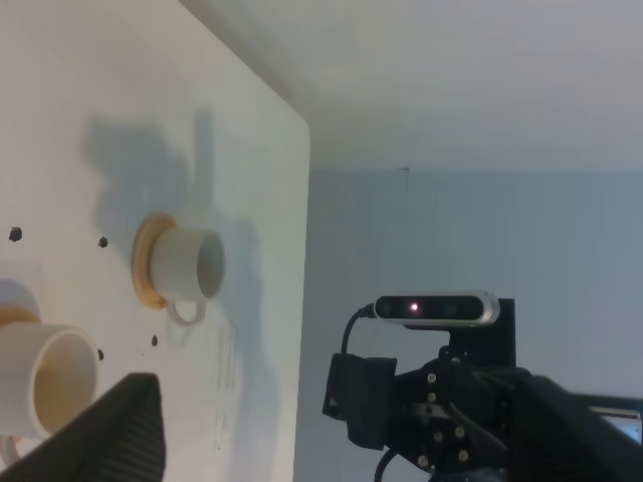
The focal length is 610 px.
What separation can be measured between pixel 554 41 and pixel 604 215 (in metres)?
0.41

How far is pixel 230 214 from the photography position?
60.3 cm

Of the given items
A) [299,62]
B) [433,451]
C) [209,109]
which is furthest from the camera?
[299,62]

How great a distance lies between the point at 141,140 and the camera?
443 mm

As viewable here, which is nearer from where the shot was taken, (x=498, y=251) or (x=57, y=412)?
(x=57, y=412)

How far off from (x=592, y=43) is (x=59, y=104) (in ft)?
1.67

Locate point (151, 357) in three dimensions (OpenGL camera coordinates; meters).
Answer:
(-0.128, -0.090, -0.464)

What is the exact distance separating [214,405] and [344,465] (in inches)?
17.25

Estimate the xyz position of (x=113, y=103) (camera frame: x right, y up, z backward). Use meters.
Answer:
(-0.138, 0.090, -0.408)

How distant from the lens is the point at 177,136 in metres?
0.49

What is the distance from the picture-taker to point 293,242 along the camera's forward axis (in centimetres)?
80.8

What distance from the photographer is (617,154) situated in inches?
35.49

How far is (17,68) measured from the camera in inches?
12.86

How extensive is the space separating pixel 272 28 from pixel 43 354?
0.42 m

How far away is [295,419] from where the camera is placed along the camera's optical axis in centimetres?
83.2

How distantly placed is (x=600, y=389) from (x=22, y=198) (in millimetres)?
828

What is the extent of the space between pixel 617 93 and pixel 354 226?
442 mm

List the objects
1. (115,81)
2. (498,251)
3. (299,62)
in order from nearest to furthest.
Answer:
(115,81) < (299,62) < (498,251)

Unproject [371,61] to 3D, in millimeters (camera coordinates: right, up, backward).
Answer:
(55, 194, -672)

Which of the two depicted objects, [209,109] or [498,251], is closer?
[209,109]

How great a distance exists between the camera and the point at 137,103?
43.6 centimetres

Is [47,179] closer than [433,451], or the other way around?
[433,451]

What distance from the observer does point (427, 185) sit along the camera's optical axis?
999mm
